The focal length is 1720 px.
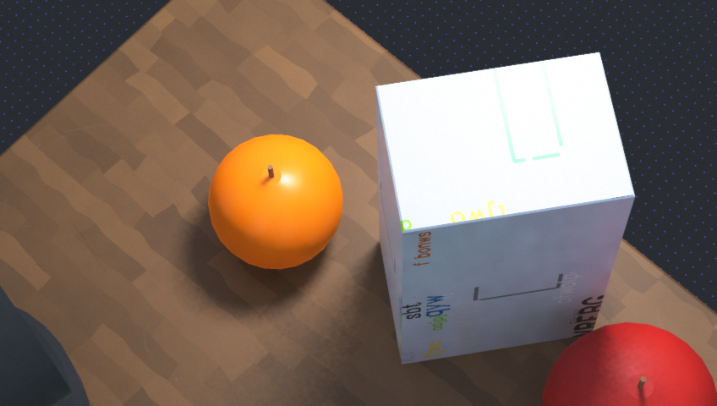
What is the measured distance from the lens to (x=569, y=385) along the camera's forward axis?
75.9cm

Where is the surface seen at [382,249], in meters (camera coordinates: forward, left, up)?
(0.840, -0.012, -0.023)

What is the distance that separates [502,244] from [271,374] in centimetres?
17.2

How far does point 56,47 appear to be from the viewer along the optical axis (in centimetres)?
158.9

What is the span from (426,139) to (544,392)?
0.494 feet

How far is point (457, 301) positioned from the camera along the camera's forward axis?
2.497 feet

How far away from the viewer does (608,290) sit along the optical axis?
84.4 cm

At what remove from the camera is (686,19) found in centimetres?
158.7

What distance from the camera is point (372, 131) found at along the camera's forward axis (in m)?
0.881

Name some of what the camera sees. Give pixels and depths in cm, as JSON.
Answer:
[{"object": "box", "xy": [499, 205], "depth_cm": 68.2}]

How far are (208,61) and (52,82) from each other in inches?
27.76

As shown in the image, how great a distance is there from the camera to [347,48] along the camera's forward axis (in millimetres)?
901

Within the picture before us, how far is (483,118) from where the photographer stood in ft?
2.288

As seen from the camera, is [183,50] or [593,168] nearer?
[593,168]

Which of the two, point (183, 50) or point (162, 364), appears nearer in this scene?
point (162, 364)

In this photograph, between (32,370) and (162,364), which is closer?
(32,370)

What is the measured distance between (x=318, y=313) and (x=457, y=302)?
103mm

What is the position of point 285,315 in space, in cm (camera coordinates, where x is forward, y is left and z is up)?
(84.2, 3.6, -5.5)
